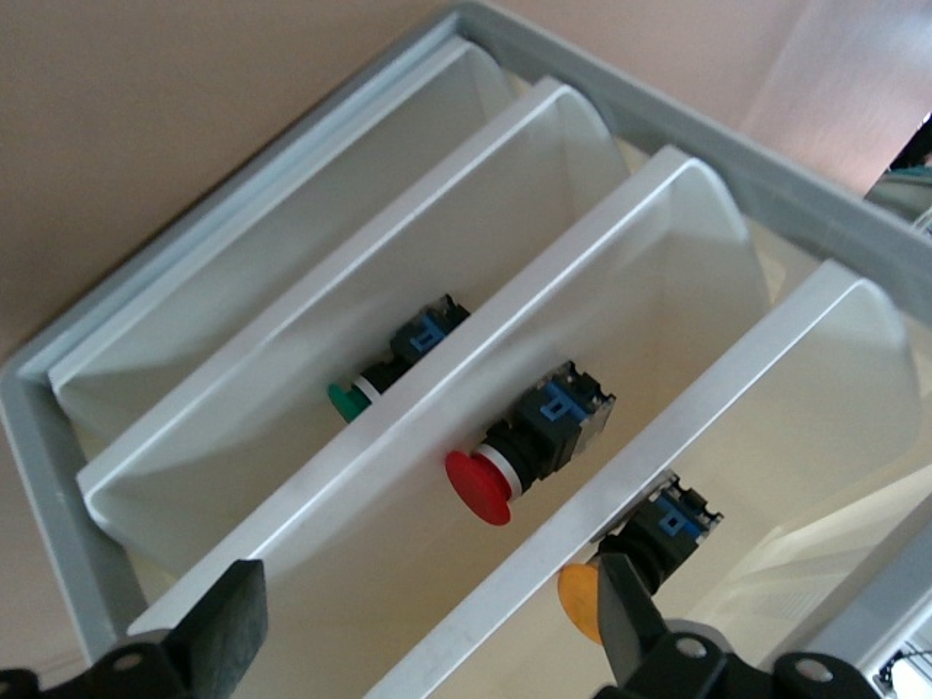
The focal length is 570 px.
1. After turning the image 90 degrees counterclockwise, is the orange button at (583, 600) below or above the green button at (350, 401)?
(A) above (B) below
A
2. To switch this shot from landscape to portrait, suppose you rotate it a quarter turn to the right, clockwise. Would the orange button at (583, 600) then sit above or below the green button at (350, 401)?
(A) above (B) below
B
